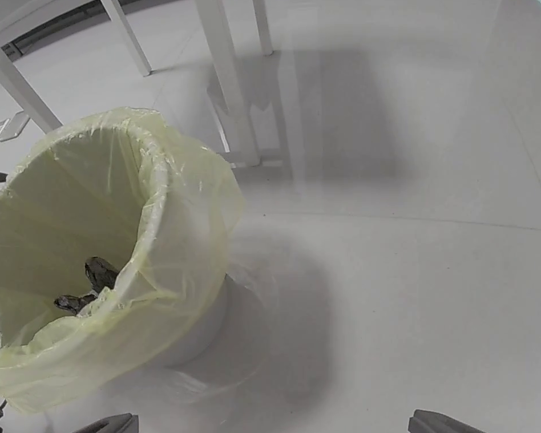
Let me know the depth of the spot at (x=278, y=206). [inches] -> 18.4 inches
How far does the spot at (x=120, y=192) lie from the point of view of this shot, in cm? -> 28.8 centimeters
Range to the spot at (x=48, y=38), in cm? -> 128.7 centimeters
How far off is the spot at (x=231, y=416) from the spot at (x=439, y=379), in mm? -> 268 millimeters
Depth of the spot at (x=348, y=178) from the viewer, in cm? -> 47.7 centimeters
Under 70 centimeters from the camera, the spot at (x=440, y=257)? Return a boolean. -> True
